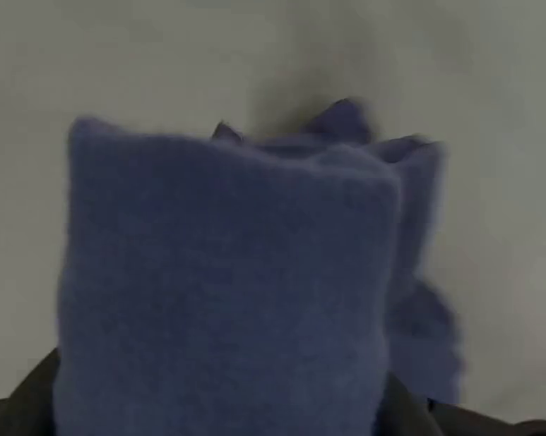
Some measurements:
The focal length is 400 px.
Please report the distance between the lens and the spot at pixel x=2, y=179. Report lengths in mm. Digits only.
176
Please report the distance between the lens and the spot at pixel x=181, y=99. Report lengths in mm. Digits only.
201
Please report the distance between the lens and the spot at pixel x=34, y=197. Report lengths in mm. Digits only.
179
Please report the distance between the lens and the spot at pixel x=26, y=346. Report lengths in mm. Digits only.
173
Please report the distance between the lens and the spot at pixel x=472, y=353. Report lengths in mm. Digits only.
222
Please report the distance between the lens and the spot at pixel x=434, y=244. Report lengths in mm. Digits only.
224
